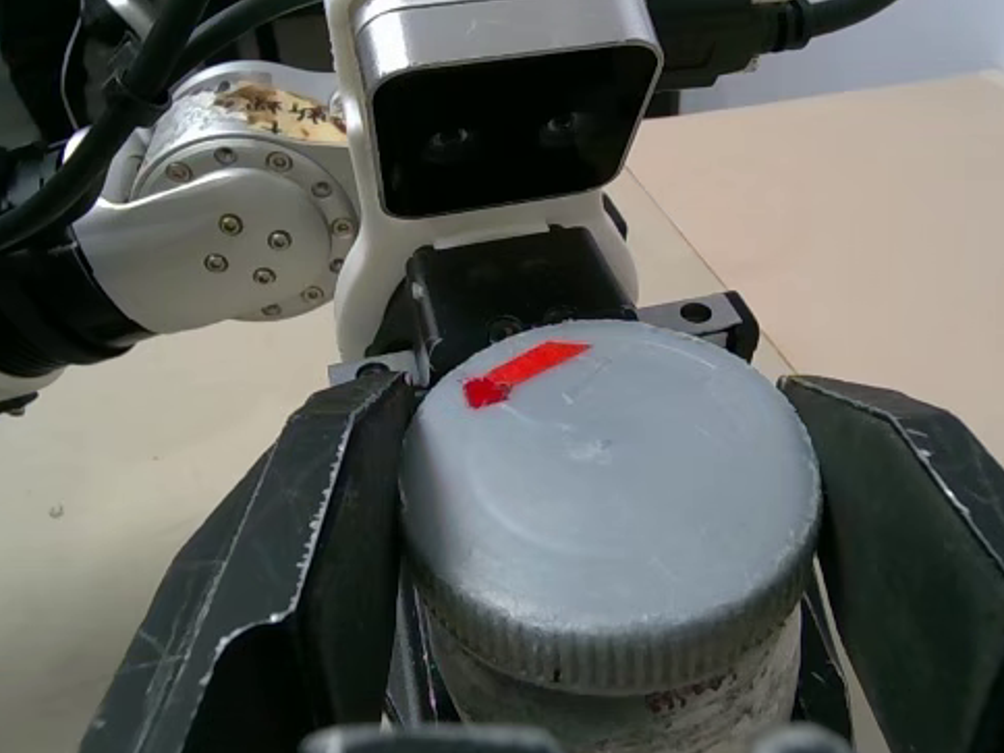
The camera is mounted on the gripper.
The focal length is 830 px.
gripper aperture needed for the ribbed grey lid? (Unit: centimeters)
about 4.3 cm
